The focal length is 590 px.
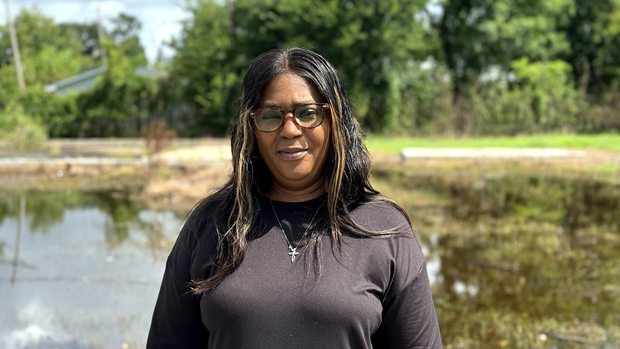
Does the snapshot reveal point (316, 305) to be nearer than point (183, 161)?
Yes

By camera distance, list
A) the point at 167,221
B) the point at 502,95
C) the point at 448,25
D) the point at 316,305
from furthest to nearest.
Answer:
the point at 448,25, the point at 502,95, the point at 167,221, the point at 316,305

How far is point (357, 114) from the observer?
26406 millimetres

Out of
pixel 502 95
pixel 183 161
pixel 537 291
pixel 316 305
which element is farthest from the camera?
pixel 502 95

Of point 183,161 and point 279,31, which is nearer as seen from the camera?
point 183,161

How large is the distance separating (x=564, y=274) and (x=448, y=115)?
1722 centimetres

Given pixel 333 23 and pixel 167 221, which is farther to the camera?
pixel 333 23

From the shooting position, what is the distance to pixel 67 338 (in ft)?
16.5

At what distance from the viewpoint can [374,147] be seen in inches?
810

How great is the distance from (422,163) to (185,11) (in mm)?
18877

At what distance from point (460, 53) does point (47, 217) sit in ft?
76.4

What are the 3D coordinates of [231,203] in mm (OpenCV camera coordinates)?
(-242, 88, 1822)

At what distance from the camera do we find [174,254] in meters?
1.78

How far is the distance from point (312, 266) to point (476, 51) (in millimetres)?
29055

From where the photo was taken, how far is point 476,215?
10406 millimetres

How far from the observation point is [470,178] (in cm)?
1455

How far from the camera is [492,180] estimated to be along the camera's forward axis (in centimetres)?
1415

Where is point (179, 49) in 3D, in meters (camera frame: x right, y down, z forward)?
(-6.80, -6.52, 31.14)

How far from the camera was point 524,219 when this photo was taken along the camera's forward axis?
394 inches

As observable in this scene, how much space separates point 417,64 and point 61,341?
82.8 feet

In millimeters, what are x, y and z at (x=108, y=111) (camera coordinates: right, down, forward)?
(-10170, -3195, 30000)

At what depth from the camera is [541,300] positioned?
607cm

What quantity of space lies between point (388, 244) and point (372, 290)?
134mm
